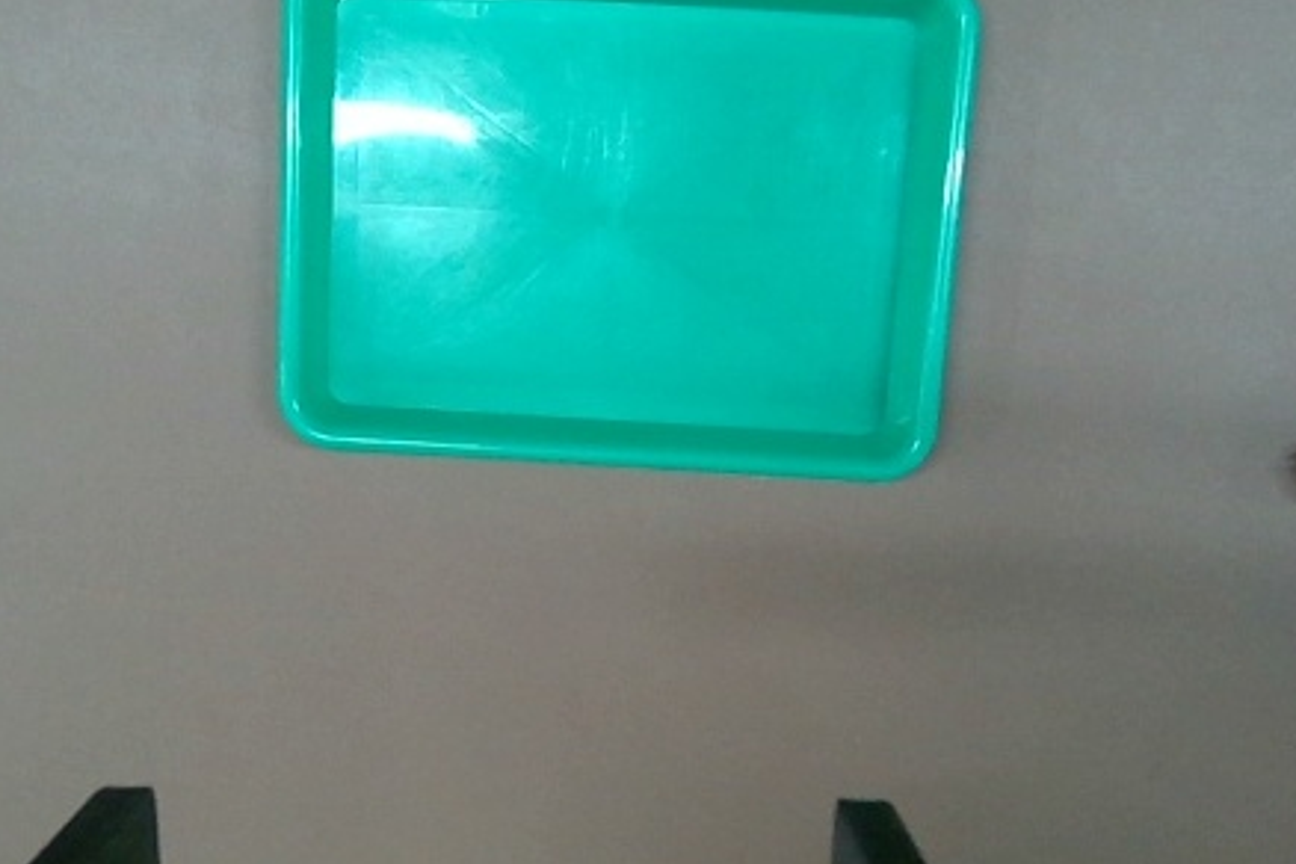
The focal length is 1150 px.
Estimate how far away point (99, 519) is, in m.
0.63
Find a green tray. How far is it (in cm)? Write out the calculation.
Location: (622, 211)
Endpoints: (289, 192), (957, 225)
Apparent size = sqrt((957 - 289)^2 + (225 - 192)^2) = 669 px
Physical size: about 33.4 cm
Depth = focal length * physical size / apparent size = 1150 * 33.4 / 669 = 57.4 cm
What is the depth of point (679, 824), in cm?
64.9
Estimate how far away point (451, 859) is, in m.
0.66
